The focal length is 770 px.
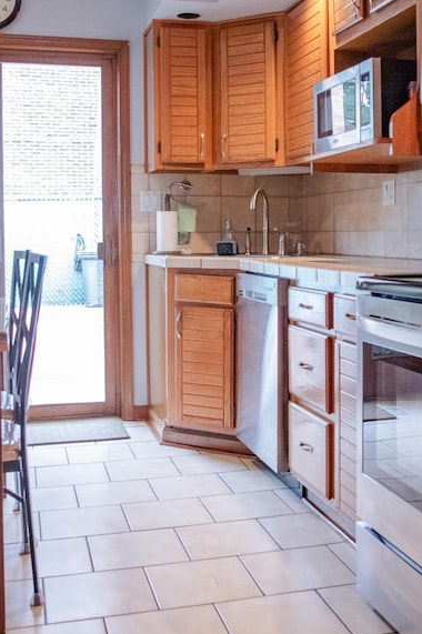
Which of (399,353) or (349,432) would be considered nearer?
(399,353)

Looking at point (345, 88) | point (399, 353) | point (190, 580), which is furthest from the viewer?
point (345, 88)

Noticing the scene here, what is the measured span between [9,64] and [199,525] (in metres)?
2.77

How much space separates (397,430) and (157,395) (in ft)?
7.57

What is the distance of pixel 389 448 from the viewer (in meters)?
2.06

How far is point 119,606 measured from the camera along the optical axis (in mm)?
2209

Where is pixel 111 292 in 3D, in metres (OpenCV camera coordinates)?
(-0.57, -0.14, 4.46)

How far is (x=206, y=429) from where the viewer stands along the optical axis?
374cm

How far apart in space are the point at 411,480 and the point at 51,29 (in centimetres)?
327

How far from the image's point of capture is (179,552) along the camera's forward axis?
2564 millimetres

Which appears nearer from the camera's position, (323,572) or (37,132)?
(323,572)

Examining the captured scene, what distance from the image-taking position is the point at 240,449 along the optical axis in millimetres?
3676

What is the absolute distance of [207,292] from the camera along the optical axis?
12.0 ft

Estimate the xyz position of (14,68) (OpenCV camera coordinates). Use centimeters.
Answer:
(-108, -137, 423)

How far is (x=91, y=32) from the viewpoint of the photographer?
421cm

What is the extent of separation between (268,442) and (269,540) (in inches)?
24.1

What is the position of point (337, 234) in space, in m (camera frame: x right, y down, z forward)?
(0.66, -0.43, 3.96)

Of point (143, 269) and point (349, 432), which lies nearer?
point (349, 432)

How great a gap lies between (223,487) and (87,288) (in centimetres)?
169

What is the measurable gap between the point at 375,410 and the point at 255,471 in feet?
4.61

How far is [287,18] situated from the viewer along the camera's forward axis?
12.1 ft

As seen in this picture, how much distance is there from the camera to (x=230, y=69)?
3890 millimetres

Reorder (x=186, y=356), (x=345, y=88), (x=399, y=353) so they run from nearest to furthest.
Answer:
(x=399, y=353) < (x=345, y=88) < (x=186, y=356)
